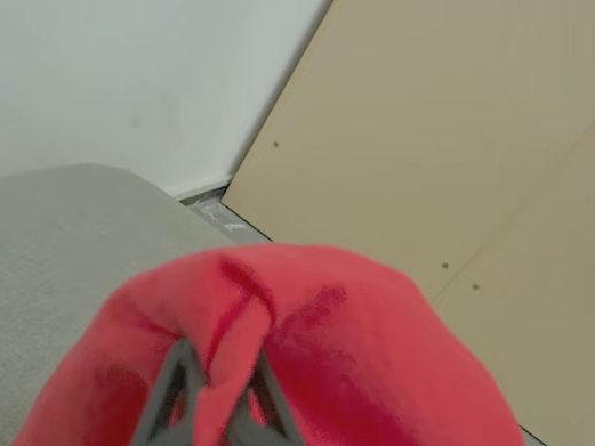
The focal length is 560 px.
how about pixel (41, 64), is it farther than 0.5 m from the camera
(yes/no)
yes
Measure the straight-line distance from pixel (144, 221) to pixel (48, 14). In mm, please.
about 285 mm
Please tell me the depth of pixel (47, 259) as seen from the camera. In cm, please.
about 39.5 cm
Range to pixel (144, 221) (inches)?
about 20.8 in
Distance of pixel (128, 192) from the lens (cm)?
about 57.3 cm
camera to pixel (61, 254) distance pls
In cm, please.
about 40.7 cm
